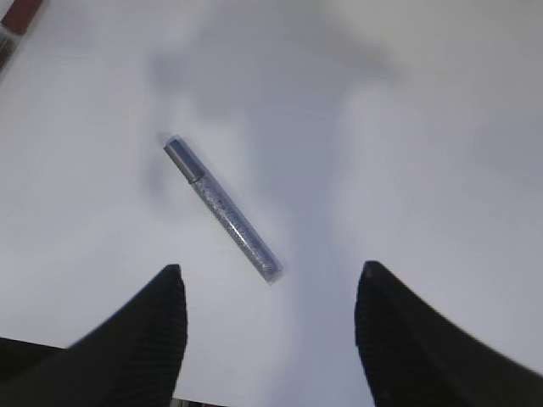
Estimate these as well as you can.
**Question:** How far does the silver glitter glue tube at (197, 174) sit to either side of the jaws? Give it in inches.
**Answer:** left: 1.9 in

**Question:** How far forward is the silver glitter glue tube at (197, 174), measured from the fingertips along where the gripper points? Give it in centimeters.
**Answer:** roughly 17.6 cm

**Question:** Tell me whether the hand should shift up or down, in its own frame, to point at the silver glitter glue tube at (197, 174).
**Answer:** down

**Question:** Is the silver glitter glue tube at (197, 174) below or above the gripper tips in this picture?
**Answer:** above

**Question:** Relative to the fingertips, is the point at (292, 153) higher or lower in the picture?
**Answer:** higher

